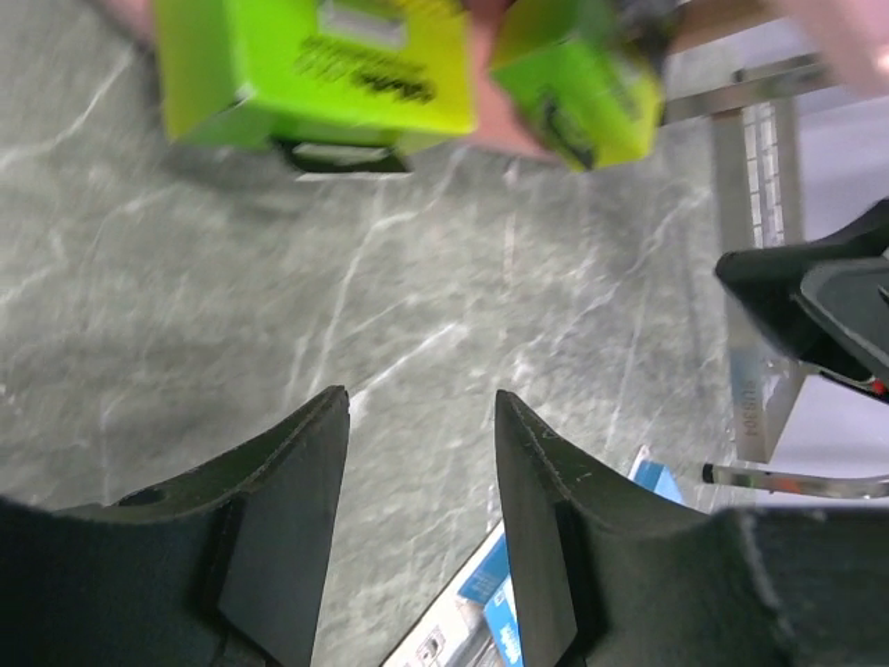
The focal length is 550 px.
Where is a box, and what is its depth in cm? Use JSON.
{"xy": [350, 84], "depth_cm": 17.3}
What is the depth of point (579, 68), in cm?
27.2
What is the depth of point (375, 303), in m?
0.283
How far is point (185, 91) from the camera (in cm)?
16.6
